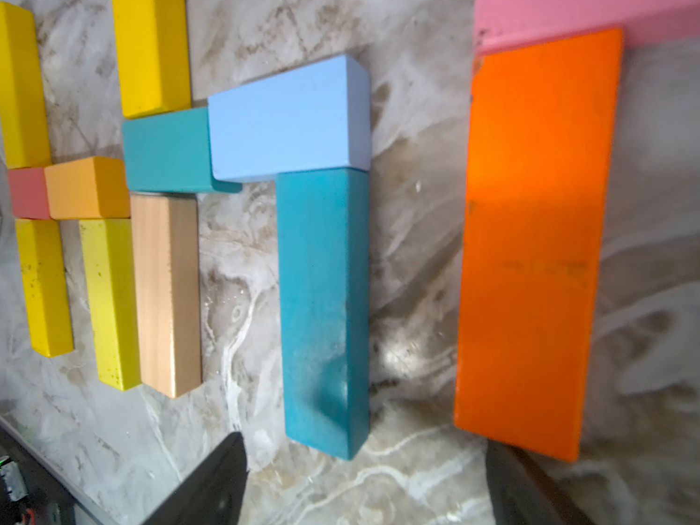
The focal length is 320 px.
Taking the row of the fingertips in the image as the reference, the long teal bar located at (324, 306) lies above it.
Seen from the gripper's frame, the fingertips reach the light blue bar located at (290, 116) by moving 2.5 cm left, 8.4 cm up and 4.6 cm forward.
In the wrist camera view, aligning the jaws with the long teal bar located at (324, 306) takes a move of 1.5 cm left and 3.2 cm up.
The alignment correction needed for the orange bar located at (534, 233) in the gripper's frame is 3.8 cm right and 6.2 cm up.
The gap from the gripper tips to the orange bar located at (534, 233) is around 7.3 cm.
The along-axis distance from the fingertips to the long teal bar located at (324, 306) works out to 2.4 cm.
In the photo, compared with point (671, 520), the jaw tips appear higher.
